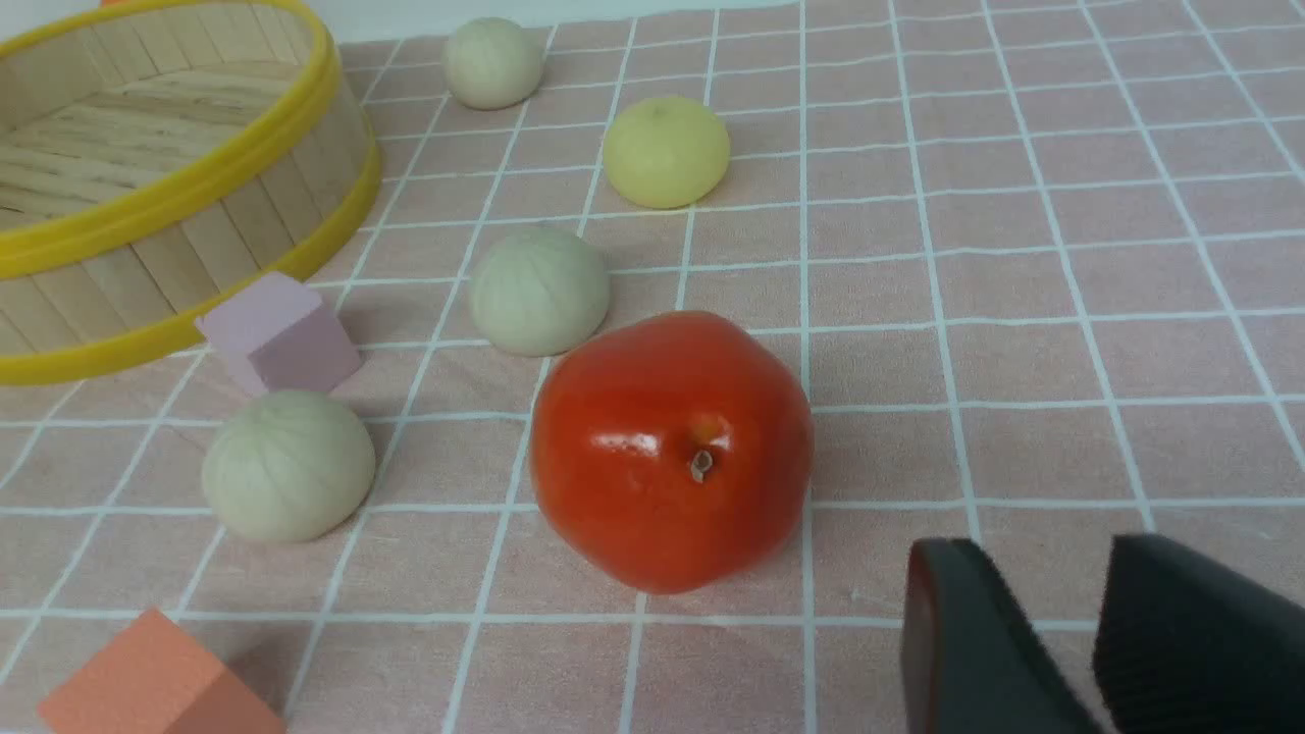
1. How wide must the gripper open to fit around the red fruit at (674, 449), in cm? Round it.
8 cm
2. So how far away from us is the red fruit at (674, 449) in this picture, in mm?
216 mm
